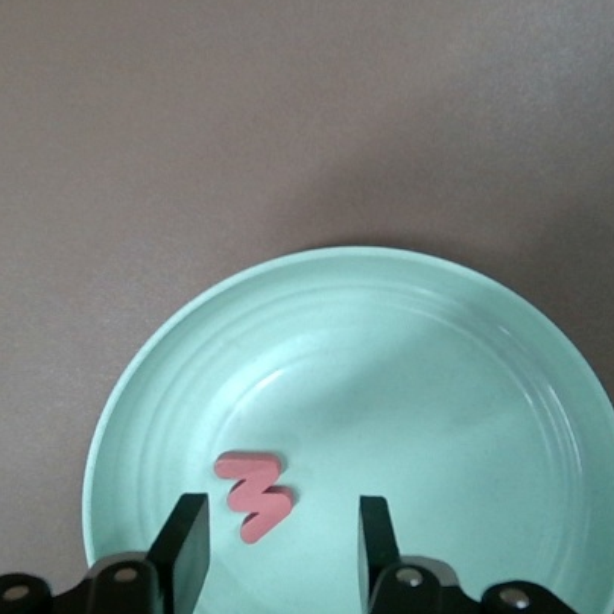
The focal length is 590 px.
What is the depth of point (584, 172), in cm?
22.5
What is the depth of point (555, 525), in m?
0.23
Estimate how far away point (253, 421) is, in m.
0.23
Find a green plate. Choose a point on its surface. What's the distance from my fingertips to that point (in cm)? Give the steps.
Where the fingertips would meet: at (282, 545), depth ≈ 16.4 cm
Green plate: at (400, 377), depth ≈ 22.9 cm
Forward = object depth − fingertip depth = 22.9 − 16.4 = 6.5 cm
Right of the fingertips ≈ 4.2 cm
Down from the fingertips ≈ -4.1 cm
Distance = √(forward² + right² + down²) = √(6.5² + 4.2² + (-4.1)²) = 8.8 cm
